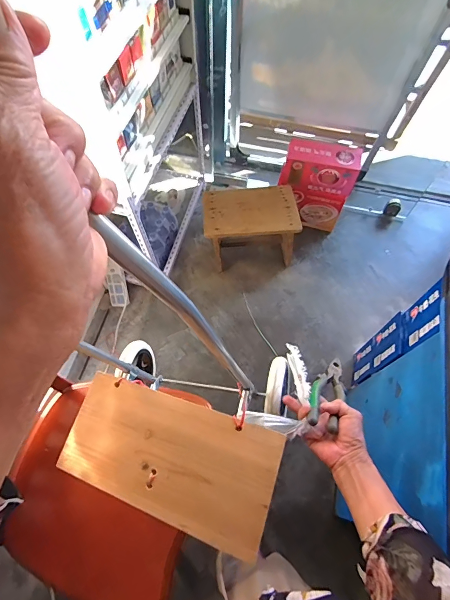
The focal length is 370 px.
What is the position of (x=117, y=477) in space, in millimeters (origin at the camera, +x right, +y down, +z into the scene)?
(-173, 284, 590)

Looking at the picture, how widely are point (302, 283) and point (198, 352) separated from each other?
515 mm

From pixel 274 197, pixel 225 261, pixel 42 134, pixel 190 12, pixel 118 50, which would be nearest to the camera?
pixel 42 134

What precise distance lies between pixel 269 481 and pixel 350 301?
41.57 inches

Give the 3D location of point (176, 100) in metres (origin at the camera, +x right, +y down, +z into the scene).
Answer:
(-0.156, -0.642, 1.171)

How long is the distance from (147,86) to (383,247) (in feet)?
3.724

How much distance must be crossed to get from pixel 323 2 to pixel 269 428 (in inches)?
49.37

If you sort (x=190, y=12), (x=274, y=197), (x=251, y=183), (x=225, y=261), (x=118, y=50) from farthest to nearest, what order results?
(x=251, y=183)
(x=225, y=261)
(x=274, y=197)
(x=190, y=12)
(x=118, y=50)

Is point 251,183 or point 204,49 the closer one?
point 204,49

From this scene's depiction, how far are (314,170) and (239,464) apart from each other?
1141 millimetres

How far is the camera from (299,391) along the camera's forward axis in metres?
0.615

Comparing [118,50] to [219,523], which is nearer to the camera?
[219,523]

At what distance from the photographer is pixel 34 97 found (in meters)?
0.130

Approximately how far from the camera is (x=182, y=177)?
165.7cm

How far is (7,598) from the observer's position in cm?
108.2

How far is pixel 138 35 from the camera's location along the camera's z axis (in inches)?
34.27

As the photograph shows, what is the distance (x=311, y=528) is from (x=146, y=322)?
89.5 cm

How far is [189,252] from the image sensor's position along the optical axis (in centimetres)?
156.9

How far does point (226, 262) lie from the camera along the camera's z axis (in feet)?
5.055

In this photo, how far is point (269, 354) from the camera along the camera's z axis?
1377 millimetres

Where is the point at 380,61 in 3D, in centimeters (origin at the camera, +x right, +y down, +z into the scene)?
(53.1, -81.6, 125.8)

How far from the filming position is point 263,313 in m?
1.458

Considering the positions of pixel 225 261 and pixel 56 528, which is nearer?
pixel 56 528
